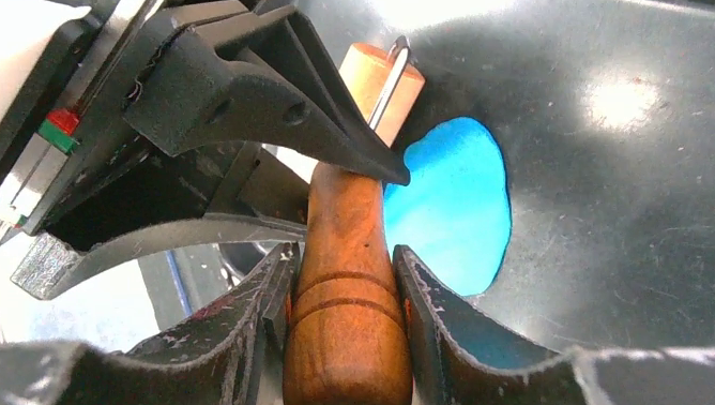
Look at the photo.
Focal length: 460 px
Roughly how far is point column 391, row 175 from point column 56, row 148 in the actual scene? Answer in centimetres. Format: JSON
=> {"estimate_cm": 11.3}
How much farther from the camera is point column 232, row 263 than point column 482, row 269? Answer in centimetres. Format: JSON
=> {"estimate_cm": 12.4}
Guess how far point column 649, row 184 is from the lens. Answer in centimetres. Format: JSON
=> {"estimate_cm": 19.4}
